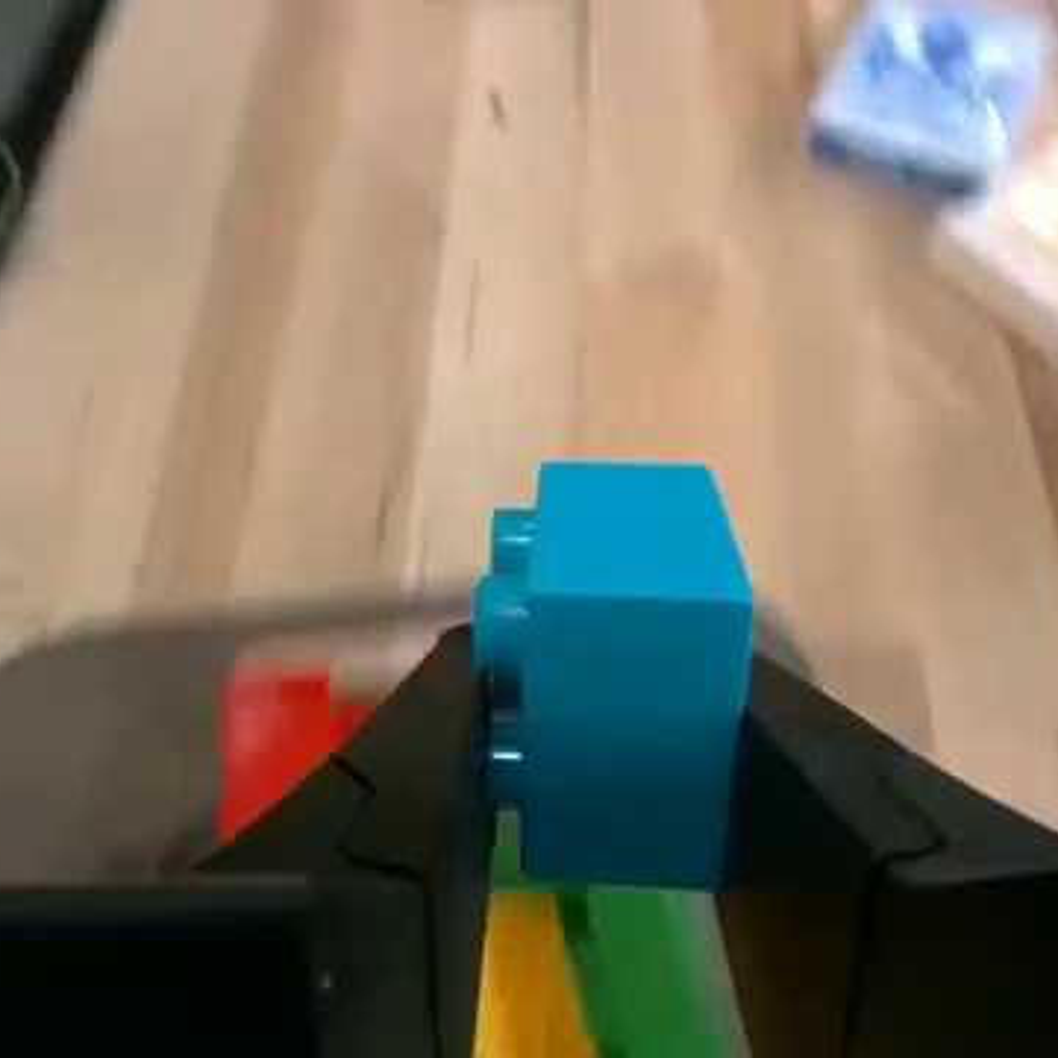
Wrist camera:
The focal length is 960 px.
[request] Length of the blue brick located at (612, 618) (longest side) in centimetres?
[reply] 4.2
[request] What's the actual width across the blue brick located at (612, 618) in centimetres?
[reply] 2.0
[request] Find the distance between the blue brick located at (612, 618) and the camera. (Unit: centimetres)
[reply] 8.1
